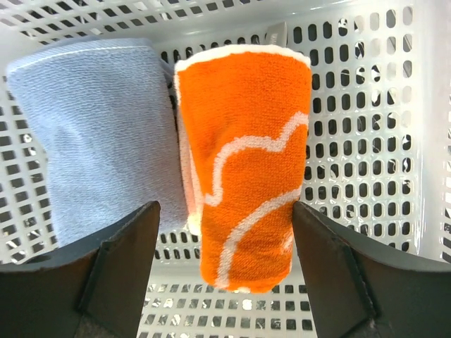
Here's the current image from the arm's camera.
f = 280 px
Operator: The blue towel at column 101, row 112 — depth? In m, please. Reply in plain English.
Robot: It's roughly 0.163 m from the lens.
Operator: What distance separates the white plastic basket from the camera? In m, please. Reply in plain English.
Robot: 0.195 m from the camera.
